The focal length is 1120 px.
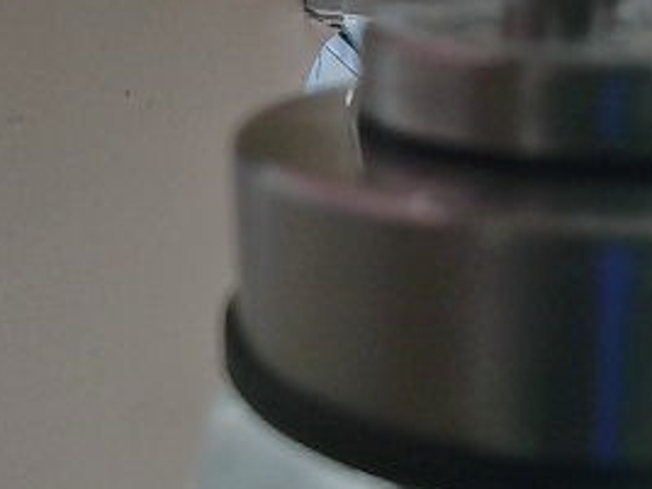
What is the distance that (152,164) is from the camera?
1.443ft

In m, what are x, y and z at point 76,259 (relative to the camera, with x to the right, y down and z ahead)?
(-0.084, 0.005, 0.390)

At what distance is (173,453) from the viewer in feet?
1.67

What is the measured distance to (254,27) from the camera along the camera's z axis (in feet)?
1.74

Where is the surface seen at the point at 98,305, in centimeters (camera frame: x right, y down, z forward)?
(-8.1, 2.2, 41.2)

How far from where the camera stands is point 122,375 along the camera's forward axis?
44.2 centimetres

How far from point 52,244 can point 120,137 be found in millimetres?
57

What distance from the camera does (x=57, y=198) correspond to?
37.1 cm

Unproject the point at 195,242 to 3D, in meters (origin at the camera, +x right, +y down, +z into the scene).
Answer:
(-0.056, -0.001, 0.498)

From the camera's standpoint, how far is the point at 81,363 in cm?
40.5

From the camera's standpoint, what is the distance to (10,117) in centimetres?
33.8

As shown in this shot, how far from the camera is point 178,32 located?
44.8cm

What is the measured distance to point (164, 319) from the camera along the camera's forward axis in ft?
1.55

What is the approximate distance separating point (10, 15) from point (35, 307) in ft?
0.30
